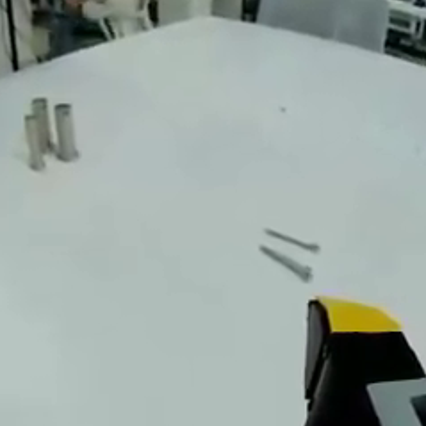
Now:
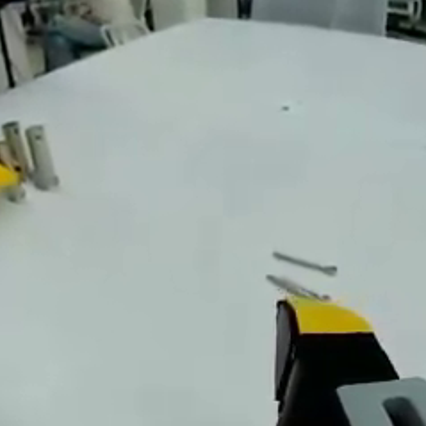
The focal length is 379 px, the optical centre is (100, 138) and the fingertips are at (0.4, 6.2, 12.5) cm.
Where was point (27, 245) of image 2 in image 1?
[43, 213]
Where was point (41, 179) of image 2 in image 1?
[64, 152]
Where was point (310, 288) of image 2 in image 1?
[295, 260]
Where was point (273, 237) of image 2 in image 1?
[266, 218]
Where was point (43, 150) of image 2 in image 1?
[68, 126]
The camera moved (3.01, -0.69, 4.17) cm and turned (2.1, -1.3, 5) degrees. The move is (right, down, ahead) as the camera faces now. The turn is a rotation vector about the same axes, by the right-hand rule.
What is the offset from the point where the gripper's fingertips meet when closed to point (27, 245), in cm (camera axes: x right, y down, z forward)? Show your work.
In image 1: (43, 213)
Lens distortion: too large to triangulate
Depth by eye ≈ 31.0 cm
Right of the camera ≈ -6.2 cm
Down from the camera ≈ 9.1 cm
From the fingertips = (right, down, depth) - fingertips = (-6.2, 9.1, 31.0) - (0.4, 6.2, 12.5) = (-6.6, 2.9, 18.5) cm
Is that point where the fingertips would close? no
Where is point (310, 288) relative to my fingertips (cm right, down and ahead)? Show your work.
In image 1: (295, 260)
Lens distortion: too large to triangulate
Depth by eye ≈ 21.8 cm
Right of the camera ≈ 14.5 cm
Down from the camera ≈ 10.4 cm
From the fingertips = (right, down, depth) - fingertips = (14.5, 10.4, 21.8) - (0.4, 6.2, 12.5) = (14.1, 4.2, 9.3) cm
Is that point where the fingertips would close? no
